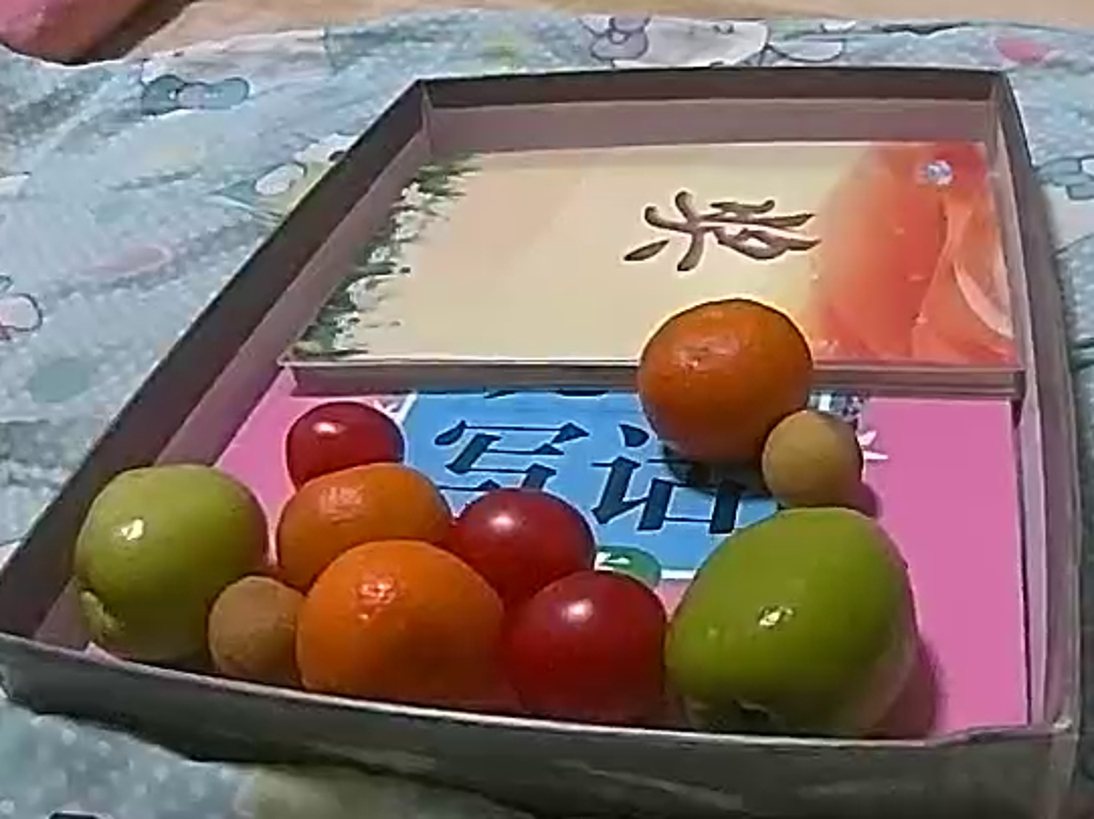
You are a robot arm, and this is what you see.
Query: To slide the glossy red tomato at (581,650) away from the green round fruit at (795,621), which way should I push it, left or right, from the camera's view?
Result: Left.
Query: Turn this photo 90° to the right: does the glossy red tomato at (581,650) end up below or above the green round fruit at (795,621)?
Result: Above.
